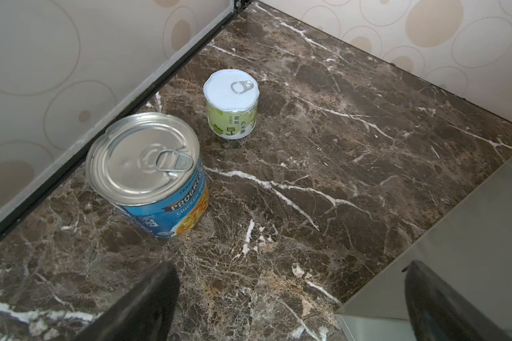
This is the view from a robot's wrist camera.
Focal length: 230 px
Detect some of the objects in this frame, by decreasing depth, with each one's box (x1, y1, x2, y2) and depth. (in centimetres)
- small green can: [204, 69, 260, 139]; 31.4 cm
- blue soup can: [86, 113, 208, 238]; 19.7 cm

